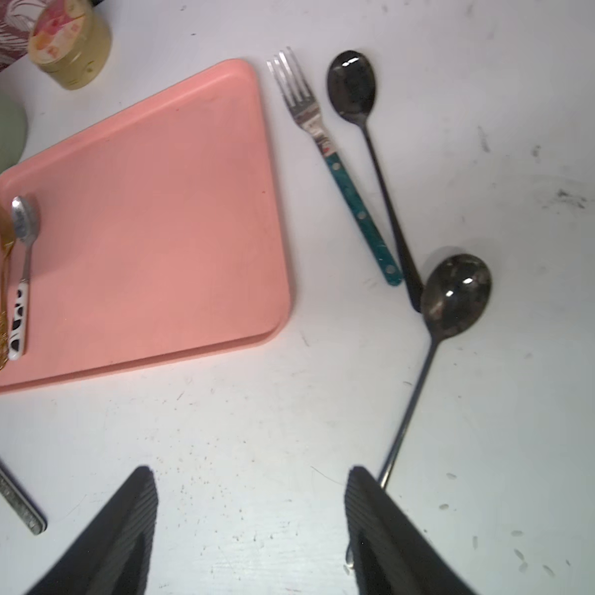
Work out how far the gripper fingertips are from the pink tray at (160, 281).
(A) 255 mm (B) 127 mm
(A) 255 mm
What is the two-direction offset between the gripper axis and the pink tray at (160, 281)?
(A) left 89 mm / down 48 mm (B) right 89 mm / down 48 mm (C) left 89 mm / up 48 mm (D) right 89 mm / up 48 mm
(A) left 89 mm / down 48 mm
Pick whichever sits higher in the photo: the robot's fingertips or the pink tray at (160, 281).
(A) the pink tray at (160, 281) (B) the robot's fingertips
(A) the pink tray at (160, 281)
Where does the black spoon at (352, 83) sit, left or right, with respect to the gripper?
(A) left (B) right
(B) right
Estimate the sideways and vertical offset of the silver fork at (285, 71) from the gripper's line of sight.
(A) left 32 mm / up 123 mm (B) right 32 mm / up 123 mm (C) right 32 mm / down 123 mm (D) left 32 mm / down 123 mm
(B) right 32 mm / up 123 mm
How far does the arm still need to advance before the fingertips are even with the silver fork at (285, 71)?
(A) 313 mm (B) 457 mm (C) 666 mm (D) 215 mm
(A) 313 mm
